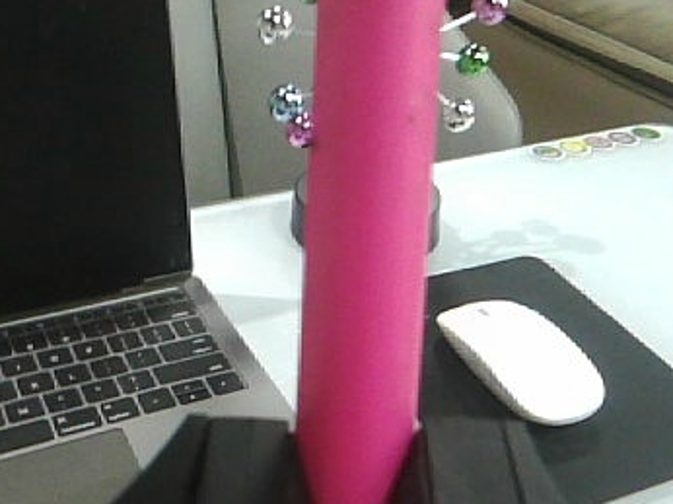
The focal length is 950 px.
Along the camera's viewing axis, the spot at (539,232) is 69 centimetres out.
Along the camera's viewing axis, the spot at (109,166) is 55 centimetres out.
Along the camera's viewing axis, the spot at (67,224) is 55 centimetres out.
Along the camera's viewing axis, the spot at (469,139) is 85 centimetres out.
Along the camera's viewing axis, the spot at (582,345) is 57 centimetres out.
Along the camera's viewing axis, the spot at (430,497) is 10 centimetres out.
